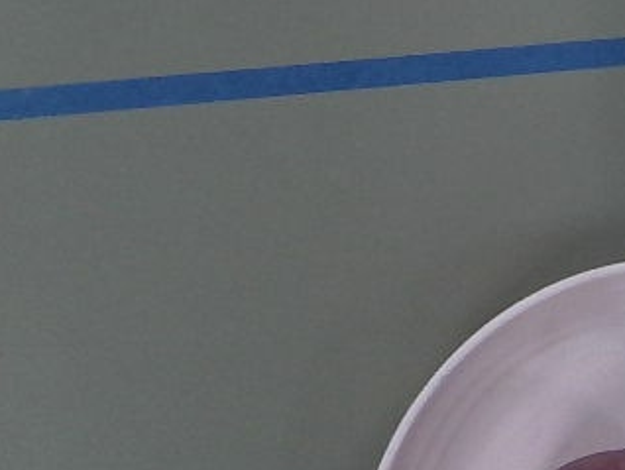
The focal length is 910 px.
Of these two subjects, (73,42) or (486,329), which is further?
(73,42)

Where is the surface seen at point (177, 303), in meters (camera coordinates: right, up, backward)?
(-0.044, -0.022, -0.311)

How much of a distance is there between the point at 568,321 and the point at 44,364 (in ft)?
0.559

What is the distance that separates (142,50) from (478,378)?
0.155 meters

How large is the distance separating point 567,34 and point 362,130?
79 mm

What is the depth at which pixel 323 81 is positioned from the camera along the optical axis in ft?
1.014

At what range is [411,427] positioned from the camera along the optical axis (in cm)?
28.2

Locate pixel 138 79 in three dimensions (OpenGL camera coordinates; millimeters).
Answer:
(-57, 52, -312)

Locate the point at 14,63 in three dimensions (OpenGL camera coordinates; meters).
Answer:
(-0.097, 0.057, -0.313)

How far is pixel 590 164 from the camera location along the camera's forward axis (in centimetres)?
30.5

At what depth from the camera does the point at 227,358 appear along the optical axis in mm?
310

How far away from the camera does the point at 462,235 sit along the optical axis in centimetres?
30.7

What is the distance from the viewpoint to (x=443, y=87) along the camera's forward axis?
0.307 metres

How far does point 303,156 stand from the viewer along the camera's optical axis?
0.309 m

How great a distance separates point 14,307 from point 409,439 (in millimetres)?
135

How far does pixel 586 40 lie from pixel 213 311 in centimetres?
15.7

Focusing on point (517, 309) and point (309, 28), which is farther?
point (309, 28)

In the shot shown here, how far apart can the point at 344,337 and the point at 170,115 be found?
0.309ft

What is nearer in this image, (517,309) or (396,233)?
(517,309)

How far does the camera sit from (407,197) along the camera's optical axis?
0.308 metres

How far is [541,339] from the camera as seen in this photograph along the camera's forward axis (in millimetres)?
291
